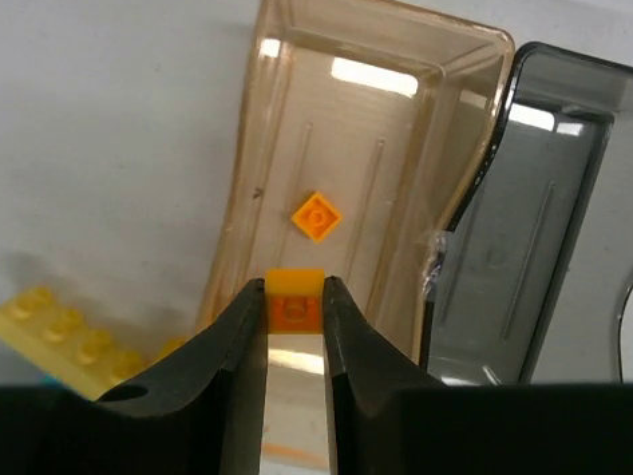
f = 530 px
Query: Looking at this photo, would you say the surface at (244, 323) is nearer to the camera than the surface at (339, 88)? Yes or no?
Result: Yes
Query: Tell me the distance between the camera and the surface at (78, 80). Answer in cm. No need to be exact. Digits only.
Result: 22
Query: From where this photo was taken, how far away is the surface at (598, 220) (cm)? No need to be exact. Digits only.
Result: 24
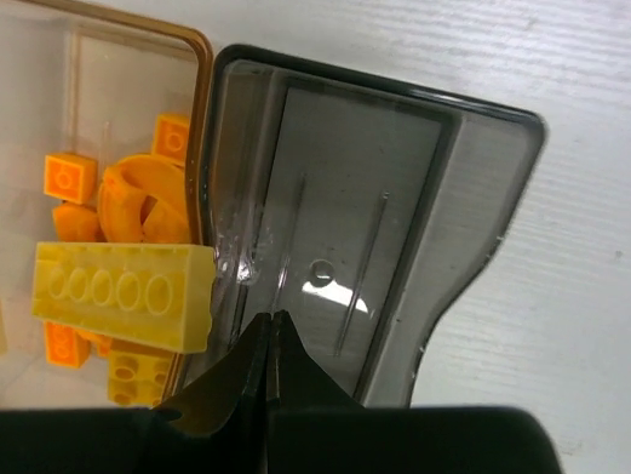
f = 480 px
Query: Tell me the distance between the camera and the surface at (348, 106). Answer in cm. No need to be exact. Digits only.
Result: 18
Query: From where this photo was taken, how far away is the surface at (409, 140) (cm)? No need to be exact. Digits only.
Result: 18
